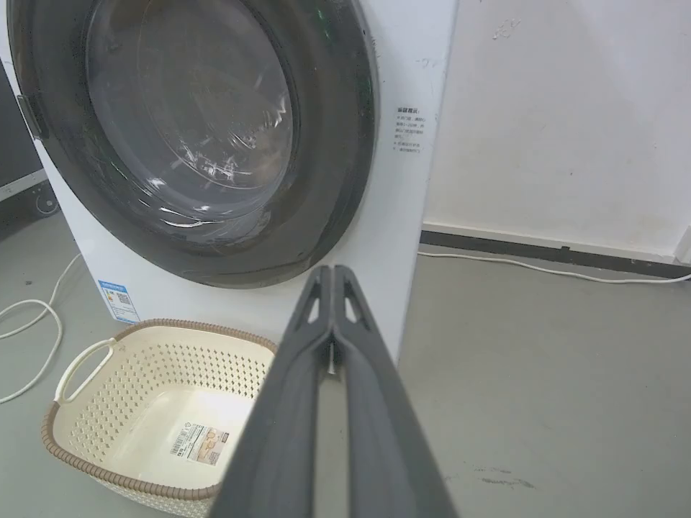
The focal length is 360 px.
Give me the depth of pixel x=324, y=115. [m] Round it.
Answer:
approximately 0.34 meters
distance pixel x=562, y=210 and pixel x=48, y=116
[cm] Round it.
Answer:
approximately 107 centimeters
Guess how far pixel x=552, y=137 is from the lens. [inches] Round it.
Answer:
approximately 33 inches
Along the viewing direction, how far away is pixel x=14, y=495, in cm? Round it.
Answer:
approximately 48 centimeters
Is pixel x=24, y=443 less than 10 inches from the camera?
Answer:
no
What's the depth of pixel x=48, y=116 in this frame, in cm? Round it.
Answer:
approximately 44 centimeters
